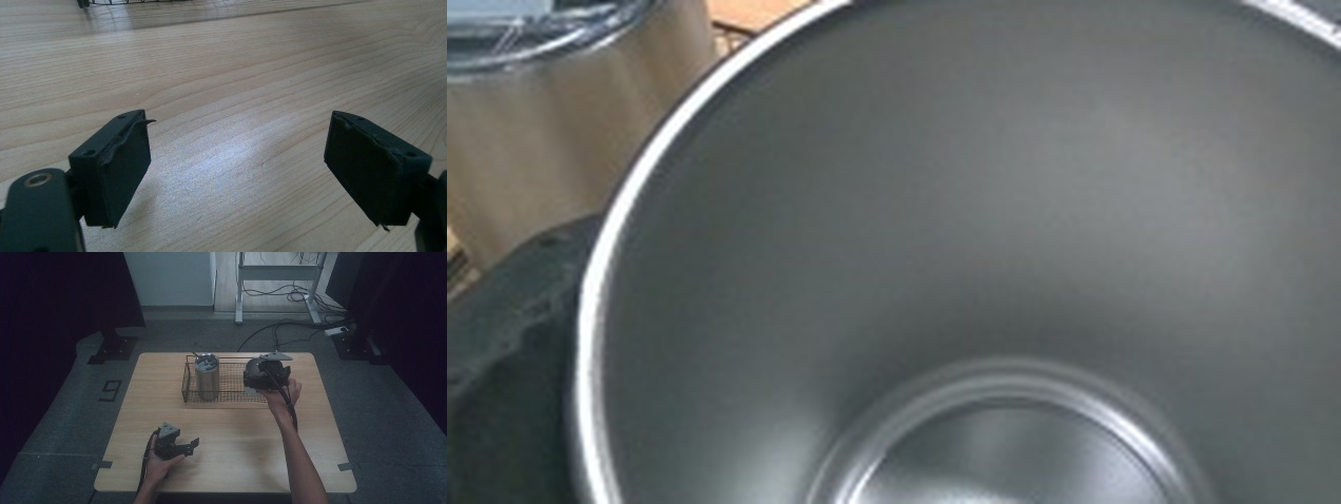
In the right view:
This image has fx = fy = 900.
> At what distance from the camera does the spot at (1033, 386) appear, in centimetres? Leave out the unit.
11.9
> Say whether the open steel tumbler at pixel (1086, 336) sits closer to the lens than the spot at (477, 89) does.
yes
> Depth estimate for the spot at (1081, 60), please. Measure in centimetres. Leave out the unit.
9.3
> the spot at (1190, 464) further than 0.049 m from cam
yes
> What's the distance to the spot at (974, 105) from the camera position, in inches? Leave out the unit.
3.8
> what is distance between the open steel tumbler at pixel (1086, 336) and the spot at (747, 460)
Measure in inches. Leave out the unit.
1.7
